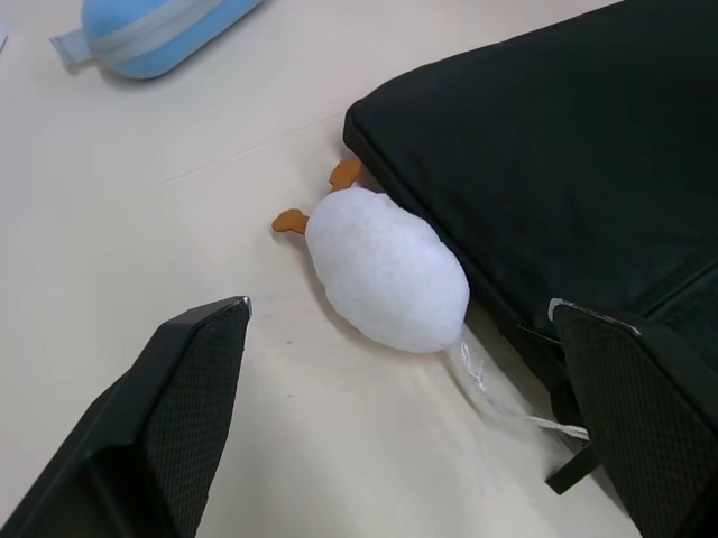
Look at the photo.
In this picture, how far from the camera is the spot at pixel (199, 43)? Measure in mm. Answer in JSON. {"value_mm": 362}
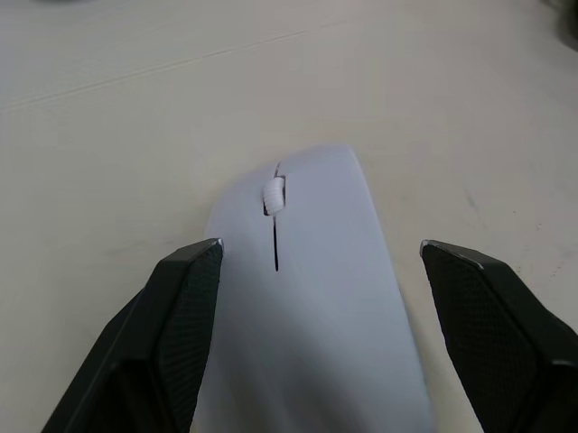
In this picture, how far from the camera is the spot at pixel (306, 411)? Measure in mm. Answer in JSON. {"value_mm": 77}
